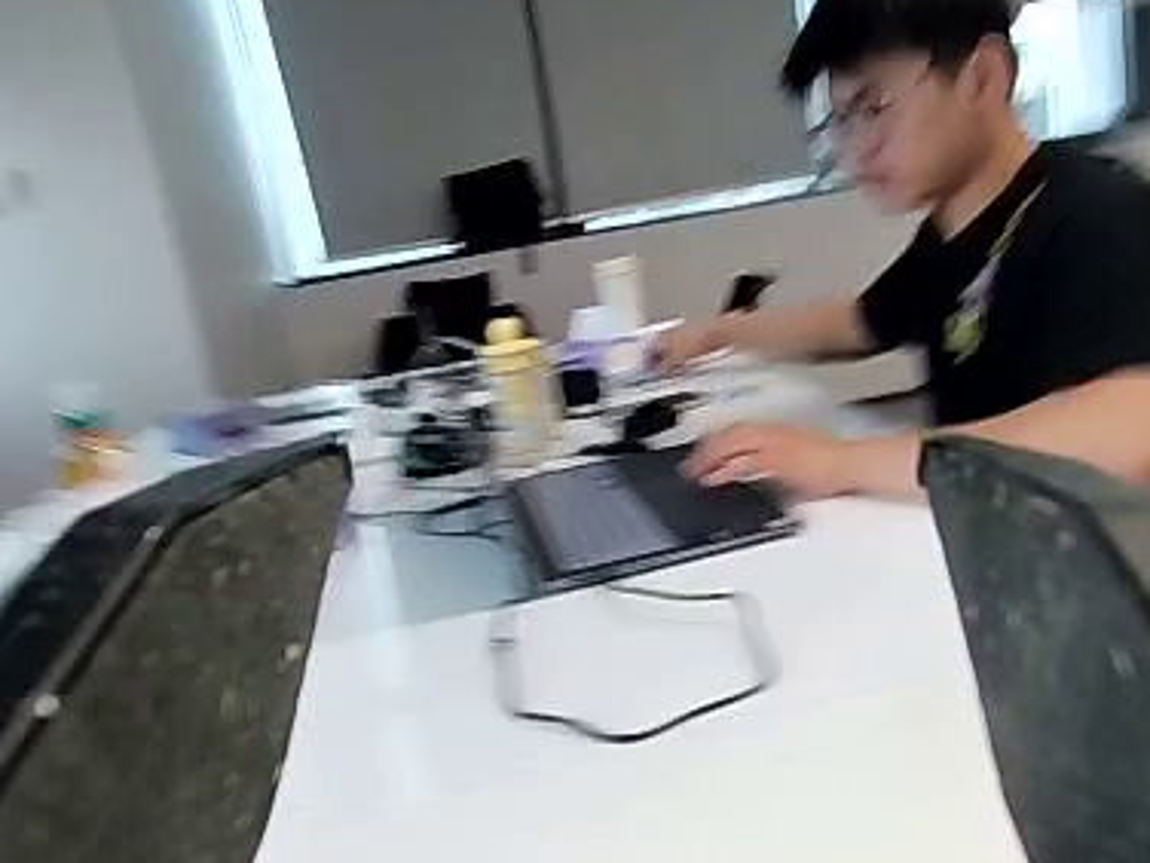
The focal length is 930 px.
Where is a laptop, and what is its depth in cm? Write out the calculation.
Position in the image: (628, 515)
Edge pixels: (521, 538), (763, 486)
Size in pixels = √((763 - 521)² + (538 - 486)²) = 248 px
Physical size ≈ 24.0 cm
Depth = focal length × physical size / size in pixels = 930 × 24.0 / 248 = 90.0 cm
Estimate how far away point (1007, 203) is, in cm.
96.8
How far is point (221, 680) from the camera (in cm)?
7.6
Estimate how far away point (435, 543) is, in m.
0.945
